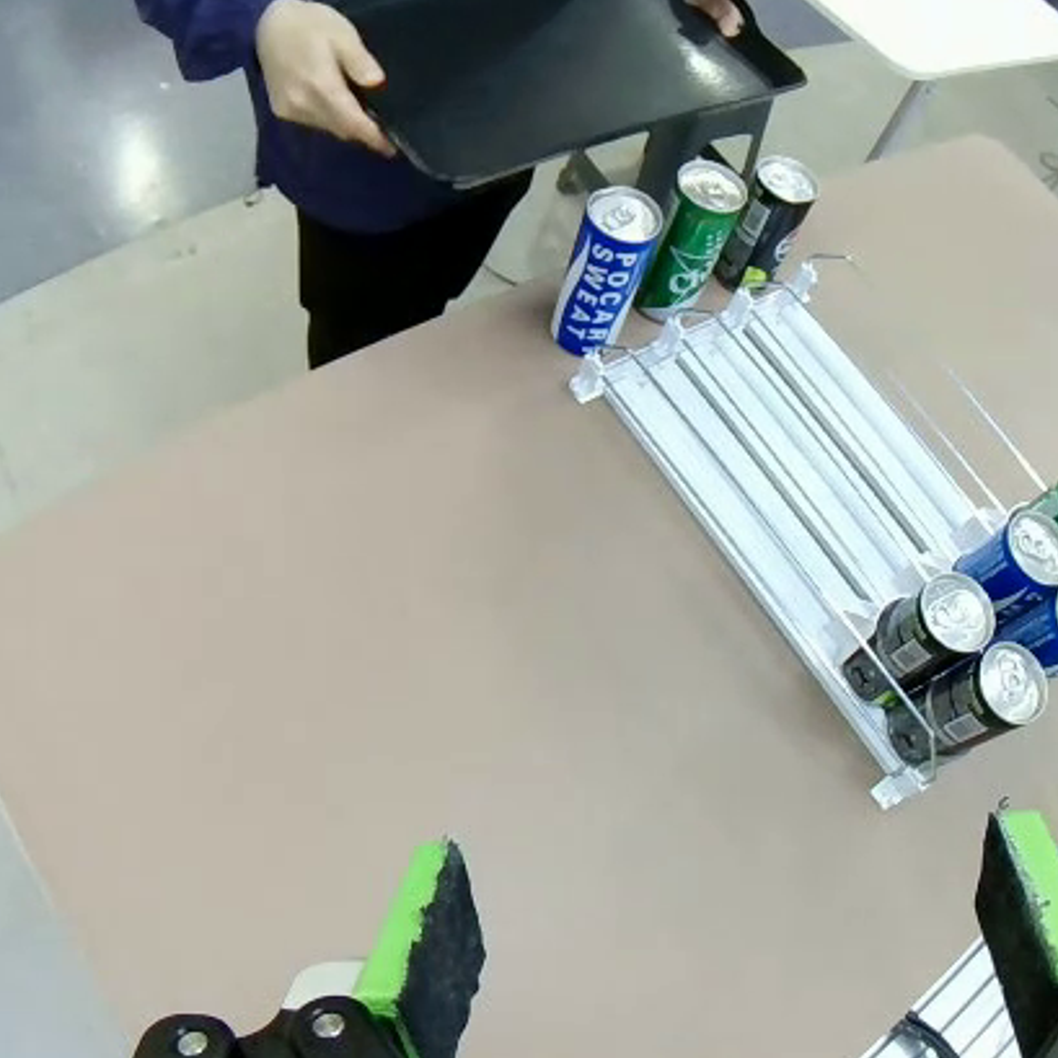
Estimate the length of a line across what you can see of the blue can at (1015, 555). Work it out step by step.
Physical size ≈ 4.9 cm
Edges: (996, 533), (1047, 592)
Size in pixels = √((1047 - 996)² + (592 - 533)²) = 78 px
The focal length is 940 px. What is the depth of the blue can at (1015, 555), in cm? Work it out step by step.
Distance from the camera = focal length · physical size / size in pixels = 940 · 4.9 / 78 = 59.1 cm
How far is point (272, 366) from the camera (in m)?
1.594
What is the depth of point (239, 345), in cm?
159.1
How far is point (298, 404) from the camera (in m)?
0.609
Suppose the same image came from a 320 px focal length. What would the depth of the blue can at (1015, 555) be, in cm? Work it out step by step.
Distance from the camera = focal length · physical size / size in pixels = 320 · 4.9 / 78 = 20.1 cm
